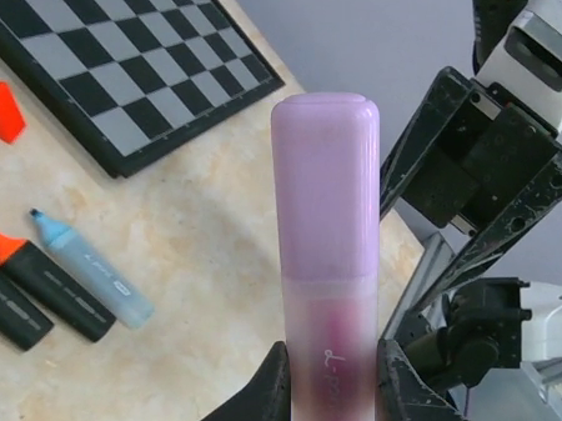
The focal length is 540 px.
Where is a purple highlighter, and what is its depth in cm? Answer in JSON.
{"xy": [324, 123], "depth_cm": 11.4}
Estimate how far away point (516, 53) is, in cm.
29.6
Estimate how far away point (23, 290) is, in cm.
32.9
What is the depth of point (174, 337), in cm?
39.9
